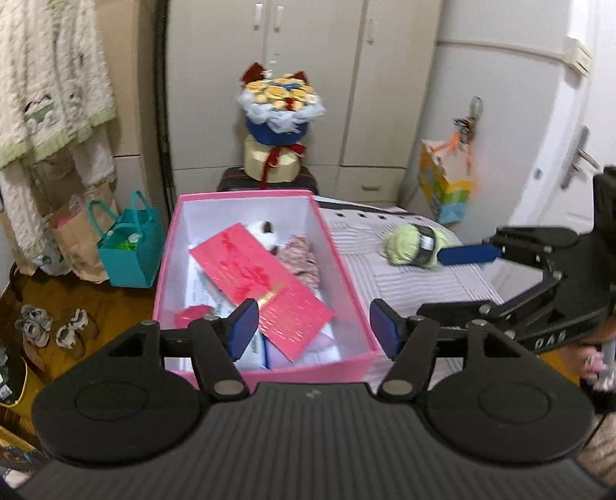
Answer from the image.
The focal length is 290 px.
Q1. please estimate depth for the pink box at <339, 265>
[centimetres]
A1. 33.5 cm

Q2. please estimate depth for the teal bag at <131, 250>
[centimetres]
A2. 83.9 cm

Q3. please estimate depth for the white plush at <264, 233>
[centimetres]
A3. 41.5 cm

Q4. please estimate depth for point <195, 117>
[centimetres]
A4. 93.5 cm

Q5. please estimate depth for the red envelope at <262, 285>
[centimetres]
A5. 33.9 cm

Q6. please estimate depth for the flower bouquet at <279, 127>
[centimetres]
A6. 77.1 cm

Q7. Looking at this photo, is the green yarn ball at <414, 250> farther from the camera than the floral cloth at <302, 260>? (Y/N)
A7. Y

